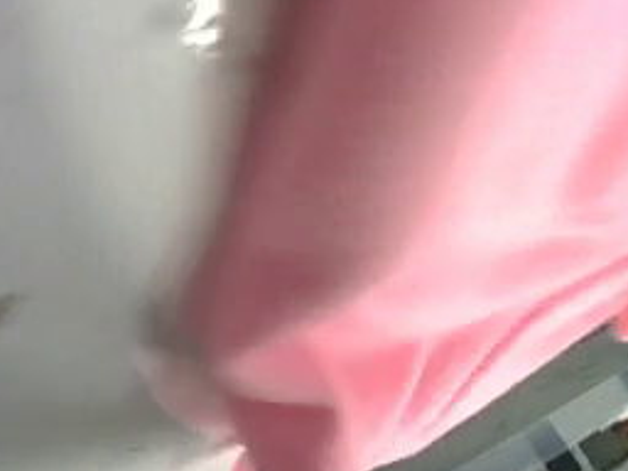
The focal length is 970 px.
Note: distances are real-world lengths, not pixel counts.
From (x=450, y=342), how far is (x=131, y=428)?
53mm

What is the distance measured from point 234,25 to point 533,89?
4.0cm

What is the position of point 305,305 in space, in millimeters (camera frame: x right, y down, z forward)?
(-1, 8, 106)

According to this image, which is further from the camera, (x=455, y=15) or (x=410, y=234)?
(x=410, y=234)

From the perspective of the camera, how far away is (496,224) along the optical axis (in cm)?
12.2

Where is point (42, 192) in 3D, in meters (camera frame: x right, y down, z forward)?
(-0.019, -0.003, 0.069)

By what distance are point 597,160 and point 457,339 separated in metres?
0.040

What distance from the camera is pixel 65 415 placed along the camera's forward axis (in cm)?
10.7

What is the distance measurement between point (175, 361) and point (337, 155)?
1.56 inches

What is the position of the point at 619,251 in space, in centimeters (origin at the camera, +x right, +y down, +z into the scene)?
(5.3, 0.3, 16.9)

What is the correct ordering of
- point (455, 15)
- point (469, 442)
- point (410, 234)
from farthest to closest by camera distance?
point (469, 442) > point (410, 234) > point (455, 15)

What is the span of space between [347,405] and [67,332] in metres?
0.054

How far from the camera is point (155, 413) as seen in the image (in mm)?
127

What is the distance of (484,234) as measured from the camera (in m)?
0.121

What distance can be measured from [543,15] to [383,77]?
0.015 meters

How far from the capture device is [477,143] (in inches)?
3.78

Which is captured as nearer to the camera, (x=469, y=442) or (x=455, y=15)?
(x=455, y=15)

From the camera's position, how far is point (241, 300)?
4.07 inches

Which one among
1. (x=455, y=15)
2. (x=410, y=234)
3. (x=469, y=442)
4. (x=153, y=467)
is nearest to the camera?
(x=455, y=15)

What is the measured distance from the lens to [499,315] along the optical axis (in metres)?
0.160

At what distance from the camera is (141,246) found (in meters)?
0.084

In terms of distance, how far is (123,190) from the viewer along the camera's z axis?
75mm
